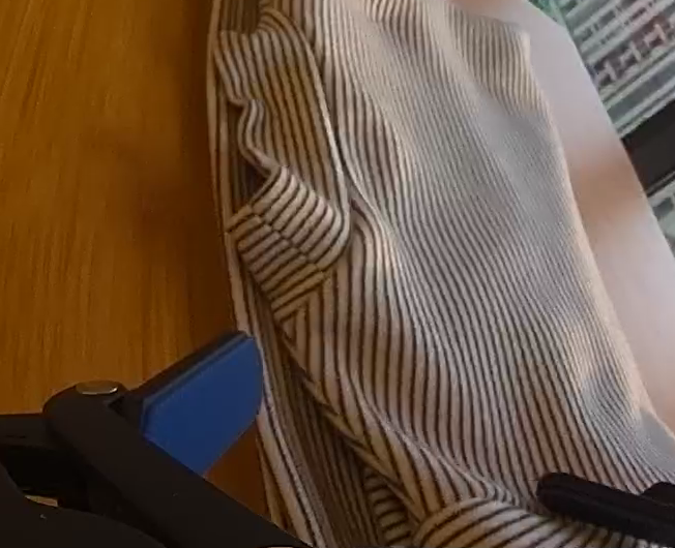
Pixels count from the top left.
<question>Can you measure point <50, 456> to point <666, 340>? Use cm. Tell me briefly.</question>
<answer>The distance of point <50, 456> from point <666, 340> is about 39.9 cm.</answer>
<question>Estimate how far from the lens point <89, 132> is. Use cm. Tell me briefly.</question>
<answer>The range from the camera to point <89, 132> is 21.7 cm.</answer>
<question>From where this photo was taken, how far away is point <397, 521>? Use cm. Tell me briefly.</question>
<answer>Measured from the camera, point <397, 521> is 19.2 cm away.</answer>
